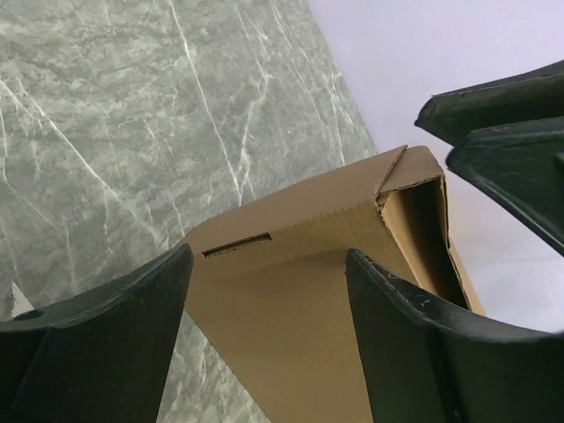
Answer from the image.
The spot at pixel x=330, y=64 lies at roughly 61.4cm from the camera.
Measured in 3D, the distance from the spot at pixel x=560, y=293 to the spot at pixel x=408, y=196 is 74.8cm.
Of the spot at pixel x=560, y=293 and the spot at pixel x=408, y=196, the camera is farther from the spot at pixel x=560, y=293.
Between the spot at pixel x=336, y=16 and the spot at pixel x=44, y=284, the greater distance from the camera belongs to the spot at pixel x=336, y=16.
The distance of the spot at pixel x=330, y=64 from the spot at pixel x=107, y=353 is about 62.6cm.
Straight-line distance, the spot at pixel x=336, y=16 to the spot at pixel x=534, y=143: 63.6cm.
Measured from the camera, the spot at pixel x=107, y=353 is 8.0cm away.
